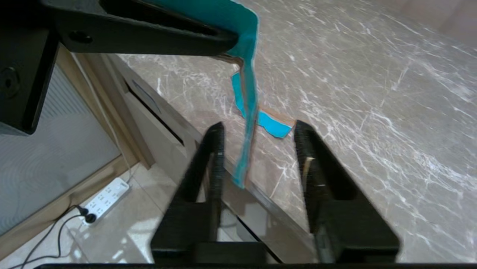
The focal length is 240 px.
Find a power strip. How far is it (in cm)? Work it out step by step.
Position in the image: (106, 200)
Endpoints: (97, 194), (111, 209)
Size in the image = sqrt((111 - 97)^2 + (209 - 194)^2) = 21 px
True size ≈ 9.5 cm
Depth = focal length * true size / size in the image = 240 * 9.5 / 21 = 108.6 cm
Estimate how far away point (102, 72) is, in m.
0.705
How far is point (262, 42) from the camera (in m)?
0.441
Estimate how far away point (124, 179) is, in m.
1.160
